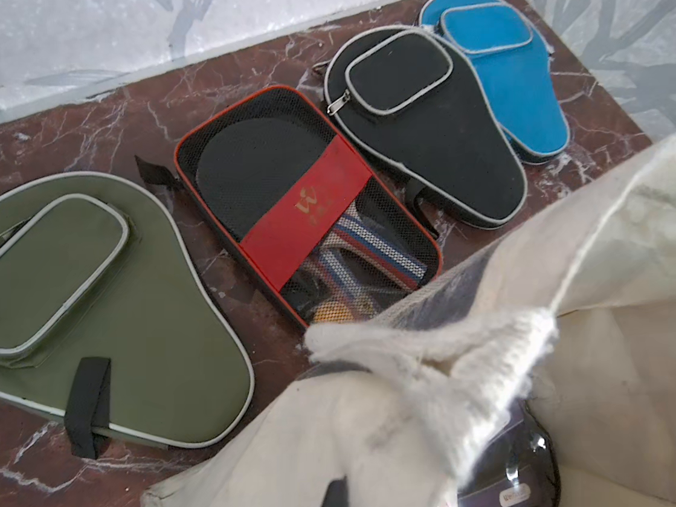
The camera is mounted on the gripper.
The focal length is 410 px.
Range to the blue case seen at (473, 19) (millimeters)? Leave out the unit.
577

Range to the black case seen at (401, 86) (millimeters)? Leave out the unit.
492

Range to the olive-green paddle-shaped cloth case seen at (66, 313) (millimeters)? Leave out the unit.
340

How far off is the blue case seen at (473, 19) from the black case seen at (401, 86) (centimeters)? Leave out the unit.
19.0

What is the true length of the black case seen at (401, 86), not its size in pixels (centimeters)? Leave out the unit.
28.6

